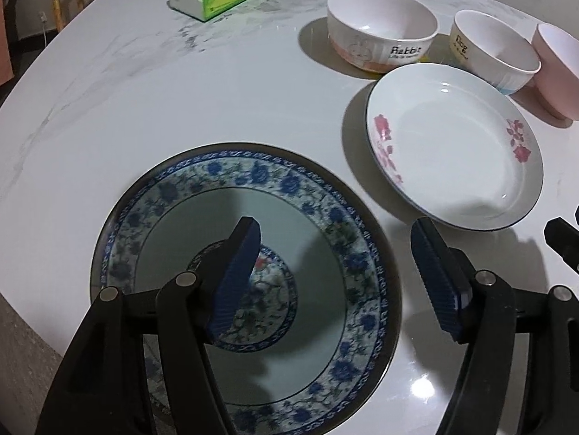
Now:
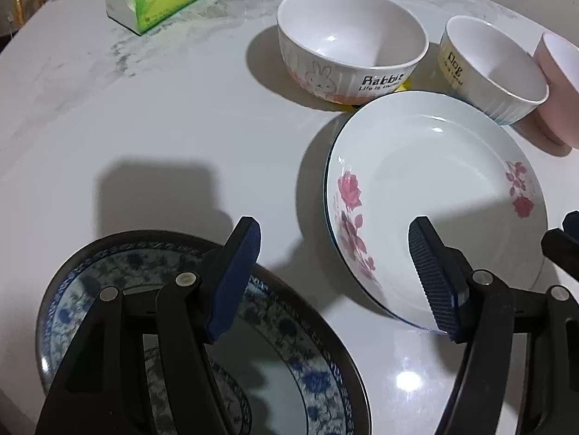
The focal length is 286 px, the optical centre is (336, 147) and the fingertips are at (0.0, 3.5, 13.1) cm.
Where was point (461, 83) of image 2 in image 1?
[467, 58]
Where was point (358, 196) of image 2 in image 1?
[389, 133]
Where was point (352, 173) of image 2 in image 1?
[384, 117]
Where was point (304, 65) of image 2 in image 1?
[348, 39]
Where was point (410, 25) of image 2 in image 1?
[427, 15]
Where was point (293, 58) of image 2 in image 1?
[339, 35]
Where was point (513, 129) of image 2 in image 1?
[516, 101]
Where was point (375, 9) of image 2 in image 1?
[401, 4]
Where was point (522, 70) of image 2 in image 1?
[519, 50]
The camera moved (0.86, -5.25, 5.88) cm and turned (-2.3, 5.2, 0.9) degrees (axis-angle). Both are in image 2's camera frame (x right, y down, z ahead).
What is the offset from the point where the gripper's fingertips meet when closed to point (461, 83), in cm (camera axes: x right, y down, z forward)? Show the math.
In image 1: (467, 58)
Lens distortion: too large to triangulate
Depth ≈ 20.8 cm
Right of the camera ≈ 10.0 cm
Down from the camera ≈ -5.1 cm
From the fingertips = (right, down, depth) - fingertips = (10.0, -5.1, 20.8) - (0.0, 3.5, 13.1) = (10.0, -8.6, 7.7) cm
Would the fingertips close on that exact spot? no
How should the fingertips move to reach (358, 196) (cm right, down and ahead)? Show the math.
In image 1: (389, 133)
Lens distortion: small
Corrected for the turn = (389, 133) rotated by (2.3, -5.2, -0.9) degrees = (362, 121)
Shift in y = 121 - 196 = -75 px
Pixels from centre = 121 - 147 = -26 px
Depth = (focal length * move down - pixels from centre * move ahead) / shift = (286 * (-5.25) - (-26) * 5.88) / (-75) = (-1501.5 - (-152.88)) / (-75) = -1348.62 / (-75) = 18.0 cm
Right of the camera = (x - centre x) * depth / focal length = (358 - 336) * 18.0 / 286 = 1.4 cm
Down from the camera = (y - centre y) * depth / focal length = (196 - 147) * 18.0 / 286 = 3.1 cm
From the fingertips = (right, down, depth) - fingertips = (1.4, 3.1, 18.0) - (0.0, 3.5, 13.1) = (1.4, -0.4, 4.9) cm
Would the fingertips close on that exact spot? no
